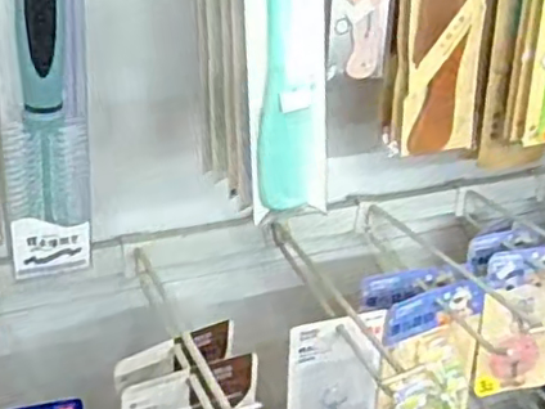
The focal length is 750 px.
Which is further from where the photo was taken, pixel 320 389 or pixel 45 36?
pixel 320 389

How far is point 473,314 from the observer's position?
0.73 m

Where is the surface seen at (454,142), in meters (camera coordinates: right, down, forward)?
(0.160, -0.055, 0.649)

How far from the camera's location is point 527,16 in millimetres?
591

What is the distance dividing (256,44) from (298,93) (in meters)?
0.04

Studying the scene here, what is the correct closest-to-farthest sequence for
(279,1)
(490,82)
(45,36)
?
(45,36) → (279,1) → (490,82)

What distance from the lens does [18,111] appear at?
442 millimetres

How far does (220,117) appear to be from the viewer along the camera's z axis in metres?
0.53

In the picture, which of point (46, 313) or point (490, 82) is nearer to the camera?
point (490, 82)

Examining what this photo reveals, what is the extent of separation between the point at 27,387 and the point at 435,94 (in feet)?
1.54

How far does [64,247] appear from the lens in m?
0.48

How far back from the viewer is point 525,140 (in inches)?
24.53

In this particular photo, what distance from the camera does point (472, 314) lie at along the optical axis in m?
0.73

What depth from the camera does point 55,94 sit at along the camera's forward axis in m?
0.44

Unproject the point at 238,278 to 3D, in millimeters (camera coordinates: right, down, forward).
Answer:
(-35, 76, 802)

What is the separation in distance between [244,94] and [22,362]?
1.332 ft

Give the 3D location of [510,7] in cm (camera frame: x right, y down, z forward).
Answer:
(19.8, -16.4, 60.0)

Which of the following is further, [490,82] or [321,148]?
[490,82]

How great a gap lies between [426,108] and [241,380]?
0.888 ft

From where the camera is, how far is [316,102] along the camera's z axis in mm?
489

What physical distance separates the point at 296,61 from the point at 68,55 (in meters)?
0.14

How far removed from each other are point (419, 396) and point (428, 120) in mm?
281

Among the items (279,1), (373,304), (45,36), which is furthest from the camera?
(373,304)
